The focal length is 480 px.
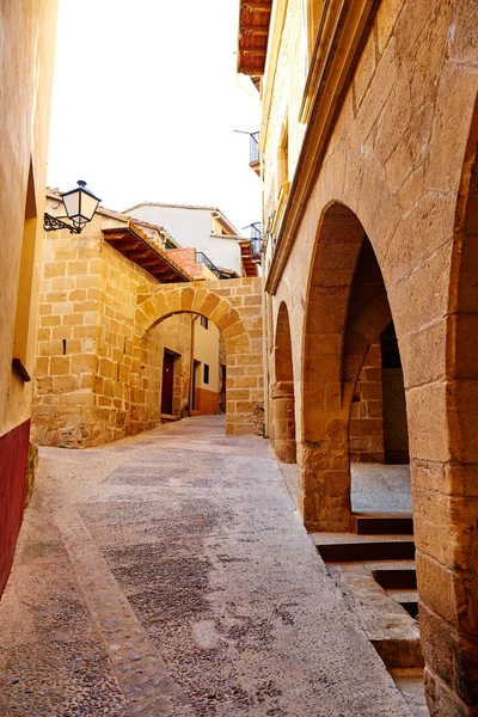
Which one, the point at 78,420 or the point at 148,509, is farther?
the point at 78,420

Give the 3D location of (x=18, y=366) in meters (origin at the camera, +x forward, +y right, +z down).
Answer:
(2.68, -1.24, 0.04)

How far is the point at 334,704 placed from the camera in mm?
1754

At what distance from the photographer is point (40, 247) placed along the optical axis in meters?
3.81

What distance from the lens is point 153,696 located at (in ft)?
5.80

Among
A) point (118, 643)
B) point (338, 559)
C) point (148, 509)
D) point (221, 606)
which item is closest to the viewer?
point (118, 643)

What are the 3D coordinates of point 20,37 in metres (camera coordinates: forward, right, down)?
(2.05, -0.94, -1.38)

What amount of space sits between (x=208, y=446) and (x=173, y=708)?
5.75 m

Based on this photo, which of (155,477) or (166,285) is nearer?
(155,477)

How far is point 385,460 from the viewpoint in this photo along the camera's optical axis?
6.97 m

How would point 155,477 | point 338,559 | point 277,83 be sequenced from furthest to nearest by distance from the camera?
point 277,83 → point 155,477 → point 338,559

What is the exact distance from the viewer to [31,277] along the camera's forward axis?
3.21 meters

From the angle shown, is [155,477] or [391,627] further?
[155,477]

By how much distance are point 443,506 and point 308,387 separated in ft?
8.21

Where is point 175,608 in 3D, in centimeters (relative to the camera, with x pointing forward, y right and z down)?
(247, -33, 130)

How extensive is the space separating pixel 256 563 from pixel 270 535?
561 millimetres

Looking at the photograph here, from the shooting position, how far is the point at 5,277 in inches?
77.7

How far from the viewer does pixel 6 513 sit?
2.34 metres

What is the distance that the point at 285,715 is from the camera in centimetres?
169

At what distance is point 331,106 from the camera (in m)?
2.61

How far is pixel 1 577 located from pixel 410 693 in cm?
195

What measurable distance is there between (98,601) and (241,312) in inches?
283

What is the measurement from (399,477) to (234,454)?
2.23 metres
